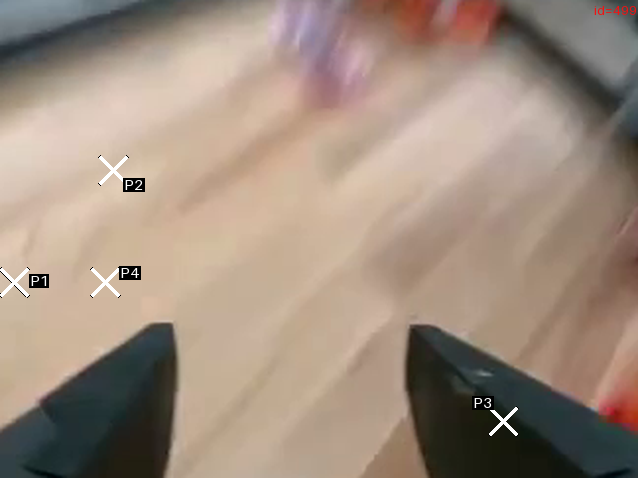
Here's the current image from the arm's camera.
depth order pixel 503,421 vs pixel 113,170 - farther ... pixel 113,170
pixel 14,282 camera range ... 31 cm
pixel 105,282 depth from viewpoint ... 33 cm
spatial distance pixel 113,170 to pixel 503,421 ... 33 cm
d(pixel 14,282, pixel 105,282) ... 5 cm
